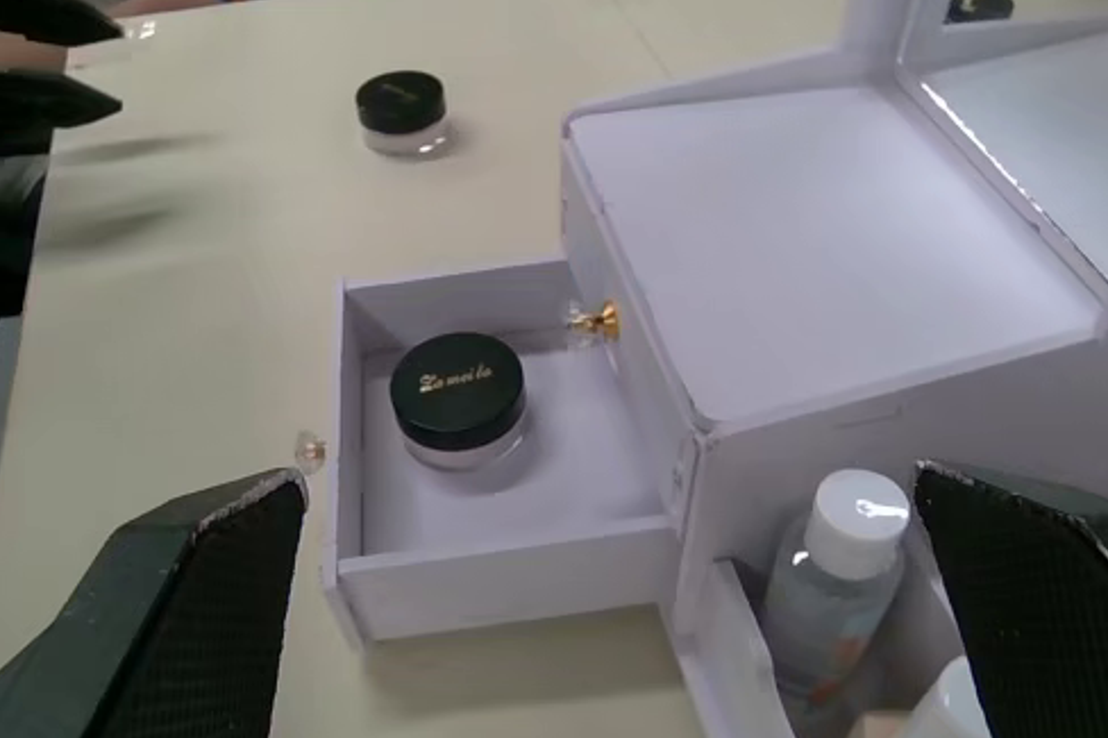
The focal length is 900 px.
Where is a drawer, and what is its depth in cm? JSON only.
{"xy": [534, 550], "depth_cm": 29.6}
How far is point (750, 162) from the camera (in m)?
0.331
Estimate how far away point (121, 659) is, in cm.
6.2
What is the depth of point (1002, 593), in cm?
8.6
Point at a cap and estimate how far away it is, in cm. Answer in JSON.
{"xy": [861, 509], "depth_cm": 22.9}
